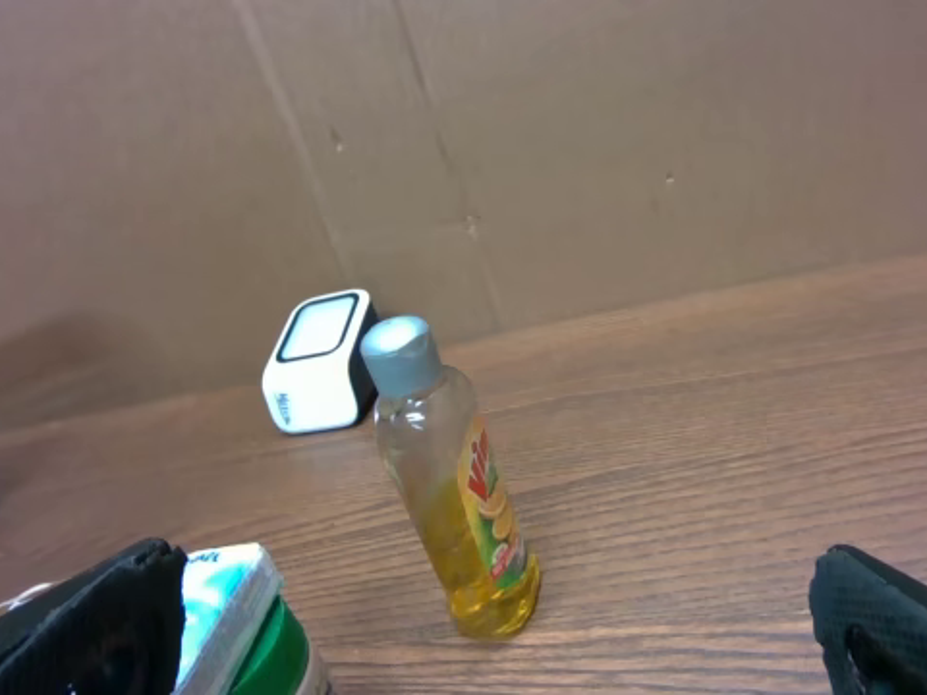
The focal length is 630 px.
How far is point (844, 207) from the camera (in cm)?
55.0
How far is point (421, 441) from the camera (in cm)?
27.6
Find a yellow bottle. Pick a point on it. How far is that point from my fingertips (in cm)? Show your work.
Where the fingertips would meet: at (512, 574), depth: about 9.5 cm
Yellow bottle: at (435, 450), depth: about 27.8 cm
Ahead = object depth - fingertip depth = 27.8 - 9.5 = 18.3 cm
Right of the fingertips: about -3.5 cm
Down from the fingertips: about 1.2 cm
Total distance = sqrt(ahead^2 + right^2 + down^2) = sqrt(18.3^2 + (-3.5)^2 + 1.2^2) = 18.7 cm
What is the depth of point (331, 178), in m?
0.611
